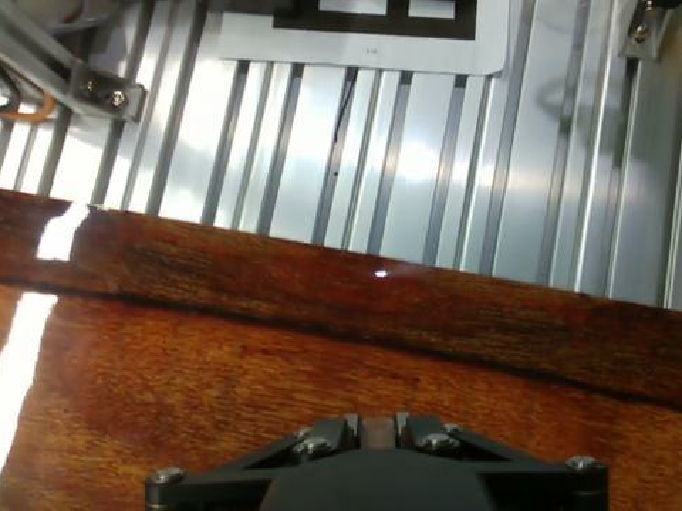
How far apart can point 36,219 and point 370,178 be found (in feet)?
0.78

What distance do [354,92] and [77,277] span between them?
9.28 inches

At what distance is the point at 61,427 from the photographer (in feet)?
1.47

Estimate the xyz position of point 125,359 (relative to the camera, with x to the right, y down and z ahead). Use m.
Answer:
(-0.146, 0.071, 0.453)

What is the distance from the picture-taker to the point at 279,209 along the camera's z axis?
1.515ft

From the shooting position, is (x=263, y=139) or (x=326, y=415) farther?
(x=263, y=139)

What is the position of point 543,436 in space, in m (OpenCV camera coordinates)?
(0.134, 0.120, 0.417)

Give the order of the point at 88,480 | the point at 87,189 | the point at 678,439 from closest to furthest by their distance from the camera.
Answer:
the point at 678,439
the point at 88,480
the point at 87,189

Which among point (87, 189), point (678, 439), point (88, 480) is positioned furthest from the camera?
point (87, 189)

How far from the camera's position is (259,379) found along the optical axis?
442mm

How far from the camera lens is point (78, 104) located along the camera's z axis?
1.511 feet

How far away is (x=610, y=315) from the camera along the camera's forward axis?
0.43 meters

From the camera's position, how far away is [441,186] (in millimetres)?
453

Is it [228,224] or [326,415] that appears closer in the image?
[326,415]

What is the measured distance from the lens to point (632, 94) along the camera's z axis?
0.45m

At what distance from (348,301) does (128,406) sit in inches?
6.44

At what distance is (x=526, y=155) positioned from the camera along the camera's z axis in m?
0.45

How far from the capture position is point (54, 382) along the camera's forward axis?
455mm

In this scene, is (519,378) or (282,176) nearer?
(519,378)

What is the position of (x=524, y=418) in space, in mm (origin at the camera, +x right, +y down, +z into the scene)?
(122, 108, 421)

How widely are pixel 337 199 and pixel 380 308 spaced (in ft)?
0.28

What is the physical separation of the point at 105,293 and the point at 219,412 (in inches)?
4.56

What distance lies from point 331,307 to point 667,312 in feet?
0.75
